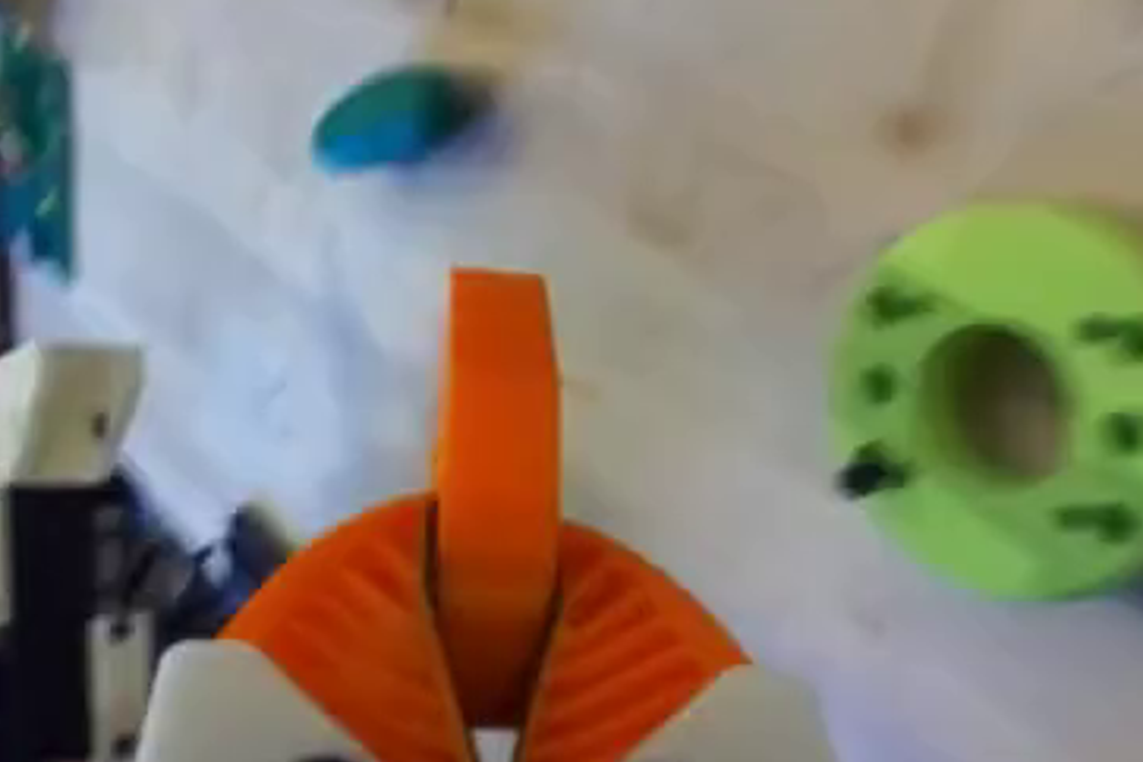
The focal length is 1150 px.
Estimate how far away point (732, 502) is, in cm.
34.4
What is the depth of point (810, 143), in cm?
30.3
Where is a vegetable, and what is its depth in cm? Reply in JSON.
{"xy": [395, 118], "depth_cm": 40.3}
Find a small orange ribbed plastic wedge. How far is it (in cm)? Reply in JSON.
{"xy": [495, 442], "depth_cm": 16.0}
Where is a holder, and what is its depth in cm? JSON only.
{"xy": [58, 407], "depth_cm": 35.5}
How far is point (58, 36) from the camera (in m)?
0.78
